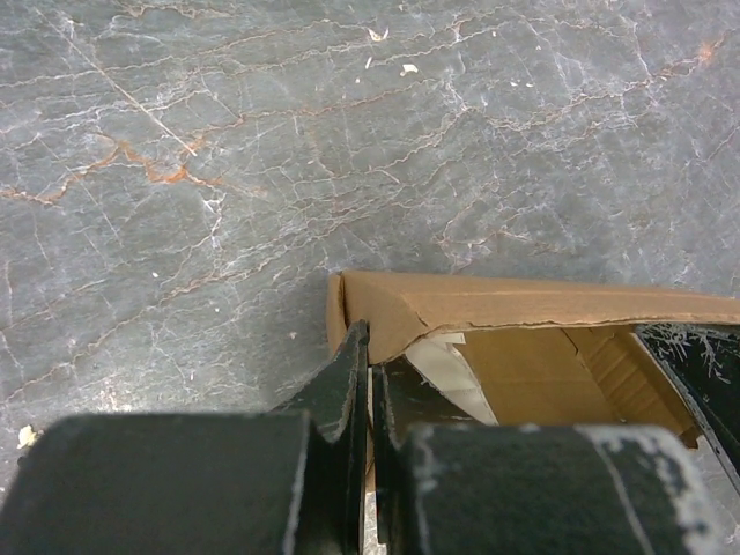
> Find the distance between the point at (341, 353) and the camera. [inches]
Approx. 4.7 inches
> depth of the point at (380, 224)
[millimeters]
Approx. 223 millimeters
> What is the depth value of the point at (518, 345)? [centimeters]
Approx. 23.1 centimeters
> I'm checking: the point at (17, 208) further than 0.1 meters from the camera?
Yes
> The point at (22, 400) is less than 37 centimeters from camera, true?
Yes
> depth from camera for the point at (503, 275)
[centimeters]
Approx. 23.6 centimeters
